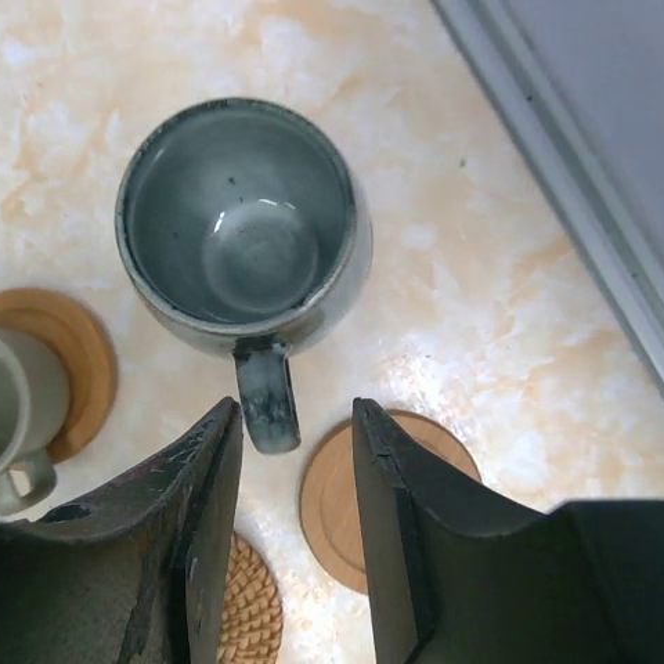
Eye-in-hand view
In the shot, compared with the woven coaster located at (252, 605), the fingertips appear higher.
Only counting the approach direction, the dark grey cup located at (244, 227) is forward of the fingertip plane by 4.8 inches.
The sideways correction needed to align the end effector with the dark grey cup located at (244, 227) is 1.1 inches to the left.
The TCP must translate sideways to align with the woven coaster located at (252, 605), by 1.0 inches to the left.
